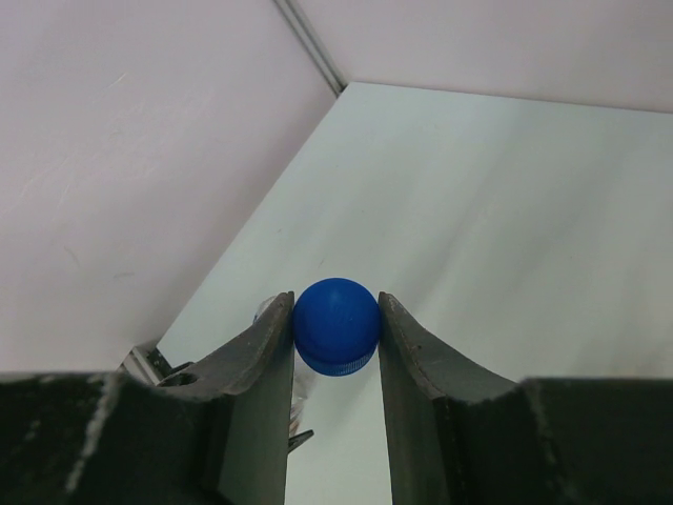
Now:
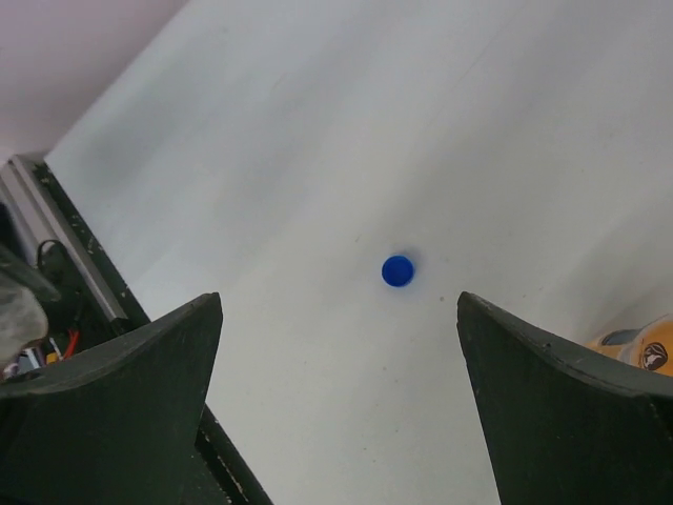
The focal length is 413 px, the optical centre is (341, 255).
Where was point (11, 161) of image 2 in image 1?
[131, 352]
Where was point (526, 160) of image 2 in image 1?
[512, 287]
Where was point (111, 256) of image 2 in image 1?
hidden
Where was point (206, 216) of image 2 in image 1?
hidden
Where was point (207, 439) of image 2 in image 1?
out of view
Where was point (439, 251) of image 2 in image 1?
hidden
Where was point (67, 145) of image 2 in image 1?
[172, 333]
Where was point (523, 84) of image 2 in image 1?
[497, 233]
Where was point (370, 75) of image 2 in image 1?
[387, 245]
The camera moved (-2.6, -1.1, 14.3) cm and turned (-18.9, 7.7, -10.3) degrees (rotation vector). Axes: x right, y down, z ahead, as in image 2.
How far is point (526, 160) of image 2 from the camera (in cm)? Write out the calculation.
In image 1: (512, 287)
Lens distortion: small
Corrected for the turn = (512, 287) rotated by (18.9, -7.7, 10.3) degrees = (456, 176)
Disparity in x = 456 − 526 = -70 px
Pixels from centre = 456 − 341 = 115 px
Depth = (focal length × move right − pixels from centre × move ahead) ÷ disparity = (413 × (-2.6) − 115 × 14.3) ÷ (-70) = (-1073.8 − 1644.5) ÷ (-70) = -2718.3 ÷ (-70) = 38.8 cm
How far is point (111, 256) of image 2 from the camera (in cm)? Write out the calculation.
In image 1: hidden, so can't triangulate
Estimated depth ≈ 52.7 cm
